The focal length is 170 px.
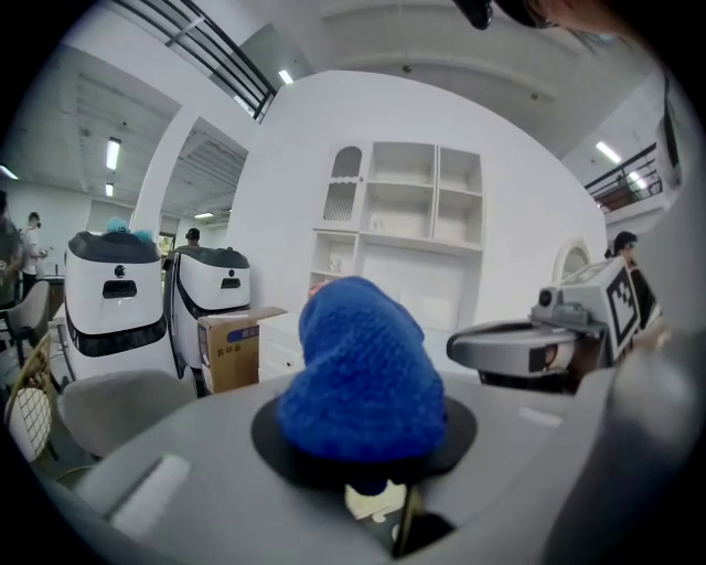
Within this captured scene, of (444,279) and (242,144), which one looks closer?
(444,279)

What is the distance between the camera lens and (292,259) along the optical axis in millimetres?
1314

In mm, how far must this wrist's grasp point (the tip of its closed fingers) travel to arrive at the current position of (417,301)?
1060

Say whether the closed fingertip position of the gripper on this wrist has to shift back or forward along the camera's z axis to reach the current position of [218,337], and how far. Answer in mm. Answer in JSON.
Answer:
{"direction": "forward", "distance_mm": 593}

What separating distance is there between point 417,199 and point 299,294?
1.121 metres

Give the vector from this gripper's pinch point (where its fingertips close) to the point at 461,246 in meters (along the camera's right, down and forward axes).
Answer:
(0.556, -0.241, 0.694)

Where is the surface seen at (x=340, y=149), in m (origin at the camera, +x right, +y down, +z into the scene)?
(-0.115, -0.897, 0.954)

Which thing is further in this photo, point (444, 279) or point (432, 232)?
point (444, 279)

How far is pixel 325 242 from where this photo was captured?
1115mm

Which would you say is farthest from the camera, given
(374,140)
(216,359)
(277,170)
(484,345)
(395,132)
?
(277,170)

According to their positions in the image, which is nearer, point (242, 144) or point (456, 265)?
point (456, 265)

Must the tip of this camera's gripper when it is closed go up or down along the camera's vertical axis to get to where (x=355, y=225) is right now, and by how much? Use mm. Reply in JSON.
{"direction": "up", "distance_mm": 373}

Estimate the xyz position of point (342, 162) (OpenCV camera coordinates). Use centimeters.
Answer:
(-9.6, -77.8, 95.3)

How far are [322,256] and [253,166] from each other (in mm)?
1554

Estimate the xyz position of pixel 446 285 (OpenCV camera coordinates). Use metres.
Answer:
(0.598, 0.027, 1.042)

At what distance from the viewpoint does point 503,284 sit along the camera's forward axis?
3.053ft

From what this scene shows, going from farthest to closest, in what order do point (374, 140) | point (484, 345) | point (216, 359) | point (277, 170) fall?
point (277, 170) > point (374, 140) > point (216, 359) > point (484, 345)

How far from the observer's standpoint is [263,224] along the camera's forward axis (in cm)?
141.5

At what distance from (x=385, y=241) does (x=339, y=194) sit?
1.343ft

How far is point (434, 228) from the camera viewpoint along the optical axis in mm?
844

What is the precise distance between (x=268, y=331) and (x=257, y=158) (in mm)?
1983

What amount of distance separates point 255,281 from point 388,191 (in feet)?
4.532

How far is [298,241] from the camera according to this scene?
4.269ft

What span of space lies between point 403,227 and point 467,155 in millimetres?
653

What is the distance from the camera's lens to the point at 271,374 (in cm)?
66.0

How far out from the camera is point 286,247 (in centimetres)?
133.5

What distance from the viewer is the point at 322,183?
3.213 ft
